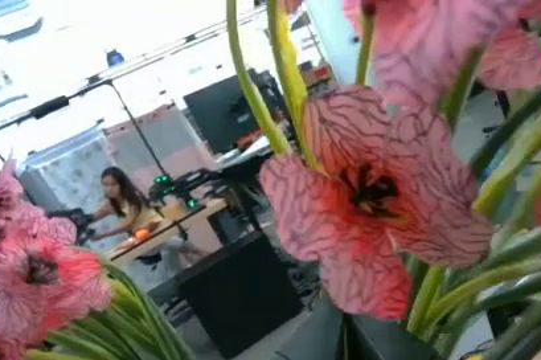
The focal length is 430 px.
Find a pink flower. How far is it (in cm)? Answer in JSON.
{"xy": [390, 196], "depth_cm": 8.4}
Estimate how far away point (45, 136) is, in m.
3.331
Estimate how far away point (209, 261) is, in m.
2.557
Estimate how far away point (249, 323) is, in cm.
257.3
